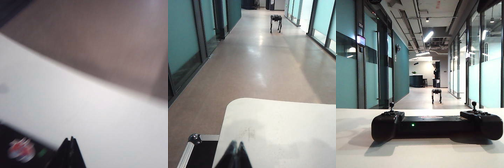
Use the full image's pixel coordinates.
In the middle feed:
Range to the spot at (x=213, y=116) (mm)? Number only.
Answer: 1536
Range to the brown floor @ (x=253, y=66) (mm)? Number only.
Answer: 2641
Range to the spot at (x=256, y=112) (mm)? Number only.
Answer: 375
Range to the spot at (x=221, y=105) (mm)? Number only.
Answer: 1707
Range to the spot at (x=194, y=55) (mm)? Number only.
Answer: 2414
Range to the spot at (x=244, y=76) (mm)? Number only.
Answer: 2315
